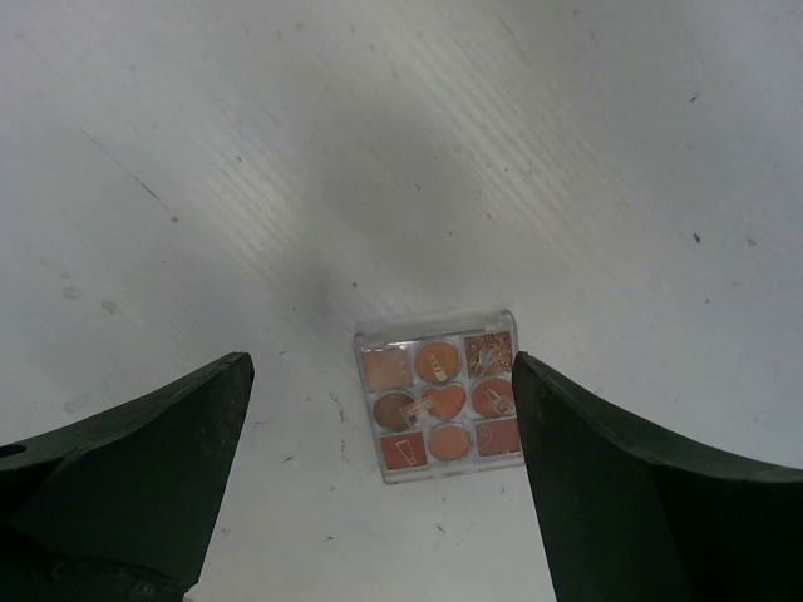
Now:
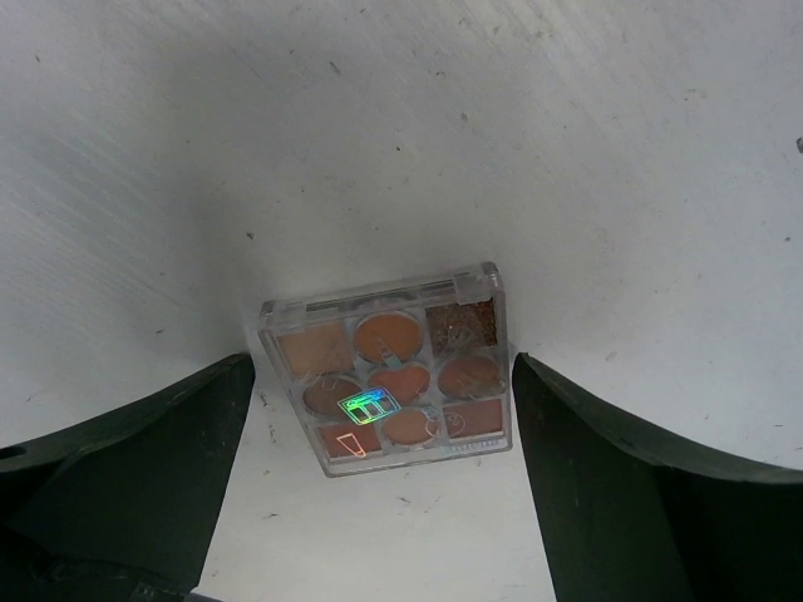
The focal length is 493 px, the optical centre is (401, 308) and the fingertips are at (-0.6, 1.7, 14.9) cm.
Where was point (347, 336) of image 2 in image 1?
[410, 358]
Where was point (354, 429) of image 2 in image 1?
[408, 436]
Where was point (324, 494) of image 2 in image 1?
[376, 516]
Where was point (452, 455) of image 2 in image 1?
[482, 468]
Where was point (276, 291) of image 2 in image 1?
[364, 325]
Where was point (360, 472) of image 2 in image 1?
[410, 480]
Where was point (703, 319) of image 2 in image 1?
[662, 361]
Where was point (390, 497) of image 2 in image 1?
[430, 525]
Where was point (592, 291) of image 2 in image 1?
[578, 336]
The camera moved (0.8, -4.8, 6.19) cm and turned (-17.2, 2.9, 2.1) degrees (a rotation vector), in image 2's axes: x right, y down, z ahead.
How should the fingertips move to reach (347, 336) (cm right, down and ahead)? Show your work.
Match in image 1: (410, 358)
Lens distortion: small
With the camera's turn undone = (410, 358) rotated by (17.2, -2.9, -2.1) degrees = (384, 209)
Parallax in y = 209 - 336 = -127 px
Pixels from centre = 209 - 308 = -99 px
Depth = (focal length × move down - pixels from centre × move ahead) / parallax = (493 × (-4.8) - (-99) × 6.19) / (-127) = (-2366.4 - (-612.81)) / (-127) = -1753.59 / (-127) = 13.8 cm
Right of the camera = (x - centre x) × depth / focal length = (347 - 401) × 13.8 / 493 = -1.5 cm
Down from the camera = (y - centre y) × depth / focal length = (336 - 308) × 13.8 / 493 = 0.8 cm
From the fingertips = (right, down, depth) - fingertips = (-1.5, 0.8, 13.8) - (-0.6, 1.7, 14.9) = (-0.9, -0.9, -1.1) cm
Between the fingers? maybe
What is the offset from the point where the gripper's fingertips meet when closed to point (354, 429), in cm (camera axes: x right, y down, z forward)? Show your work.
Match in image 1: (408, 436)
Lens distortion: small
With the camera's turn undone = (408, 436) rotated by (17.2, -2.9, -2.1) degrees = (385, 285)
Parallax in y = 285 - 429 = -144 px
Pixels from centre = 285 - 308 = -23 px
Depth = (focal length × move down - pixels from centre × move ahead) / parallax = (493 × (-4.8) - (-23) × 6.19) / (-144) = (-2366.4 - (-142.37)) / (-144) = -2224.03 / (-144) = 15.4 cm
Right of the camera = (x - centre x) × depth / focal length = (354 - 401) × 15.4 / 493 = -1.5 cm
Down from the camera = (y - centre y) × depth / focal length = (429 - 308) × 15.4 / 493 = 3.8 cm
From the fingertips = (right, down, depth) - fingertips = (-1.5, 3.8, 15.4) - (-0.6, 1.7, 14.9) = (-0.9, 2.1, 0.5) cm
Between the fingers? no
